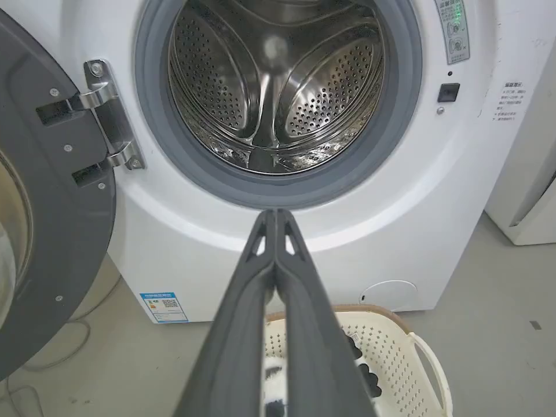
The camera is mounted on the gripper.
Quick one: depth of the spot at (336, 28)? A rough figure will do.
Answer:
I'd estimate 24 inches.
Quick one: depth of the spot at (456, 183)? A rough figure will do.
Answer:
I'd estimate 16 inches.
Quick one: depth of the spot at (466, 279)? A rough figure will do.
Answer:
I'd estimate 27 inches.
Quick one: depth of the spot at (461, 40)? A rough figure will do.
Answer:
I'd estimate 12 inches.
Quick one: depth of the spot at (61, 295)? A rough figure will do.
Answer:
I'd estimate 14 inches.
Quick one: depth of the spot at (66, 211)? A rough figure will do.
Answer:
I'd estimate 13 inches.
